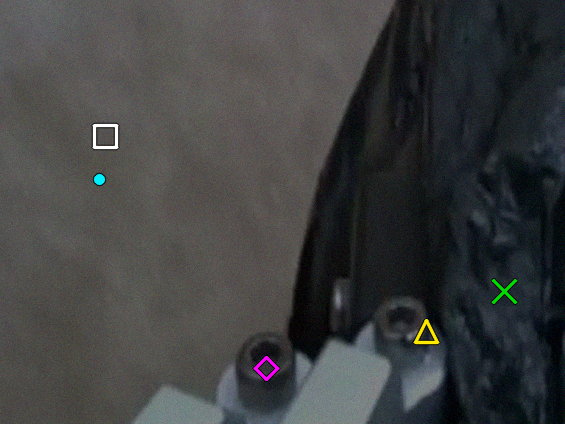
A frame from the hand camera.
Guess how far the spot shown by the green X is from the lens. about 9.0 centimetres
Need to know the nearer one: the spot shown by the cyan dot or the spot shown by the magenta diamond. the spot shown by the magenta diamond
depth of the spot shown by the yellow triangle about 9.1 centimetres
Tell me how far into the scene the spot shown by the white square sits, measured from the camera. about 58.6 centimetres
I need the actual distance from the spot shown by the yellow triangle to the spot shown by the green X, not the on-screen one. about 1.1 centimetres
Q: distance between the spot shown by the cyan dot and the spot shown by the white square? about 3.4 centimetres
